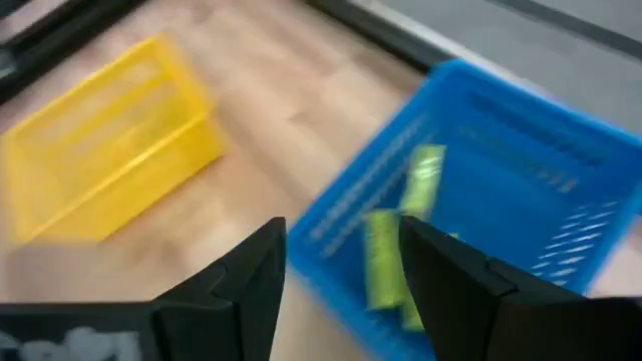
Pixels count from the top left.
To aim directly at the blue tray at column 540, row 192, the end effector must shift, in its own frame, down.
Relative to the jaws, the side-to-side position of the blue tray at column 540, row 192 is 12.5 centimetres right.
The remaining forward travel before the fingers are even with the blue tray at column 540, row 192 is 8.7 centimetres.
